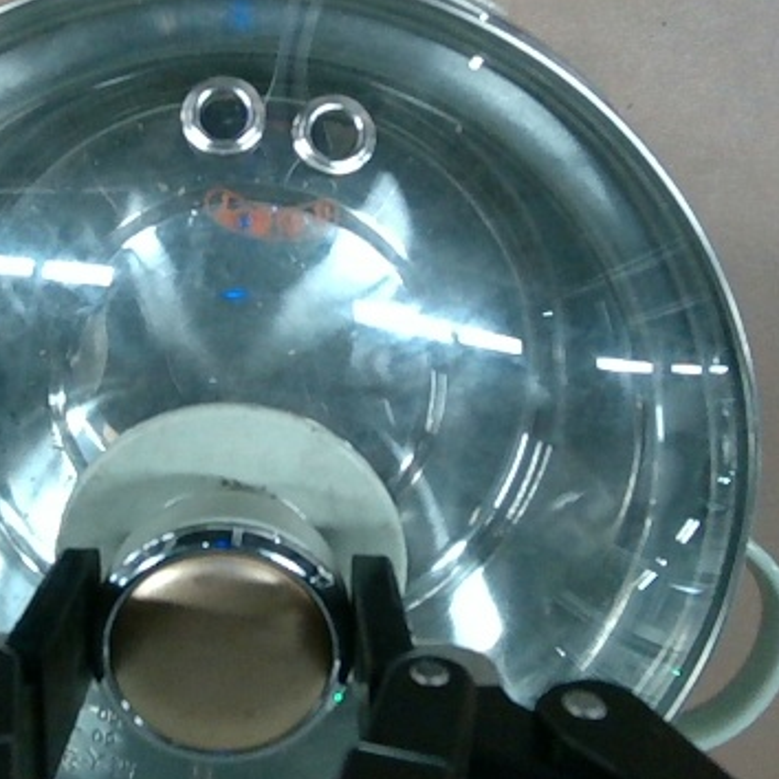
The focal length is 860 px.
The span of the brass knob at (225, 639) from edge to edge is 3.5 centimetres.
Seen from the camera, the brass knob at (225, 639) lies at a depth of 13.6 centimetres.
